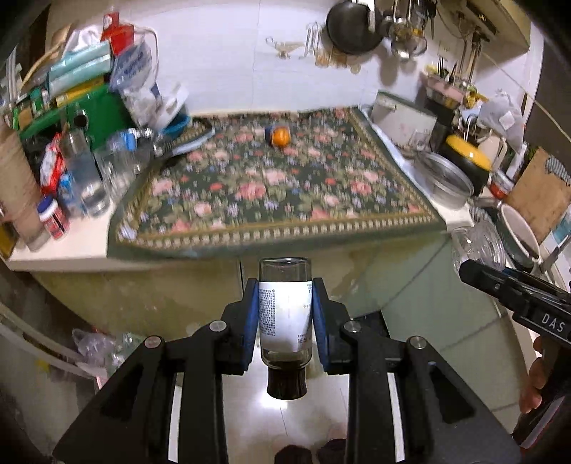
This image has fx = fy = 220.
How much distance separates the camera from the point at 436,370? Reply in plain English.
Seen from the camera, the point at 436,370 lies at a depth of 4.9 centimetres.

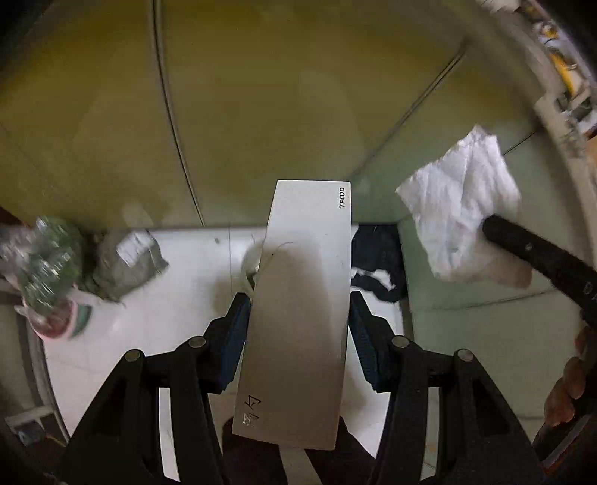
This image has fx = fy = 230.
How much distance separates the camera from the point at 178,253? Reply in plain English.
Seen from the camera, the point at 178,253 lies at a depth of 62.5 centimetres.

